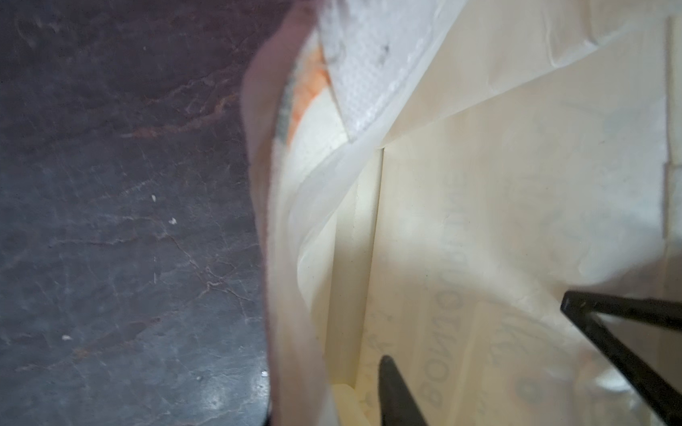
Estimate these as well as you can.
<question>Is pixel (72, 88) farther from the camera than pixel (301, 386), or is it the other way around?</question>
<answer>Out of pixel (72, 88) and pixel (301, 386), the one further from the camera is pixel (72, 88).</answer>
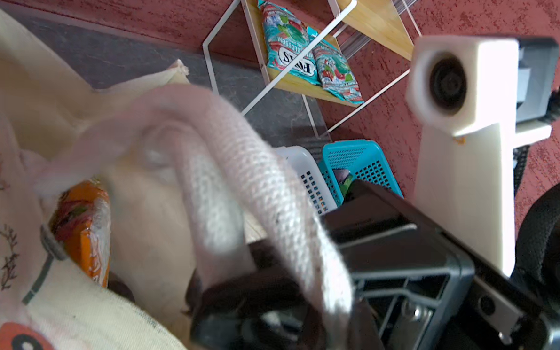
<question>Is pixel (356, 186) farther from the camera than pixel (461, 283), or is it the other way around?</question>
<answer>Out of pixel (356, 186) and pixel (461, 283), the one further from the camera is pixel (356, 186).</answer>
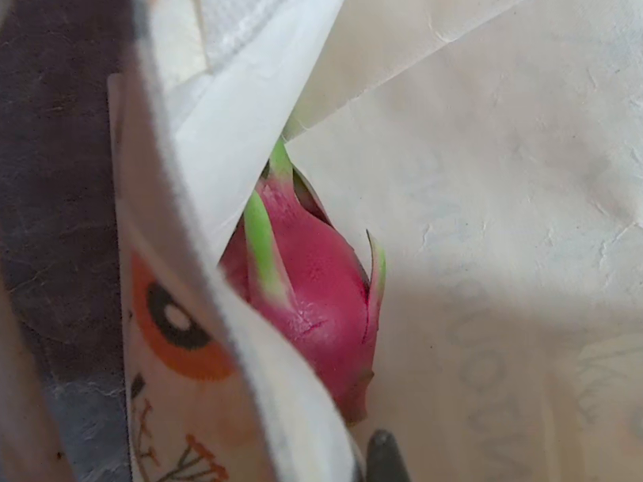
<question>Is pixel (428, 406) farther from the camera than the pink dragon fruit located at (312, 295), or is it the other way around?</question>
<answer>Out of pixel (428, 406) and the pink dragon fruit located at (312, 295), the one further from the camera is pixel (428, 406).</answer>
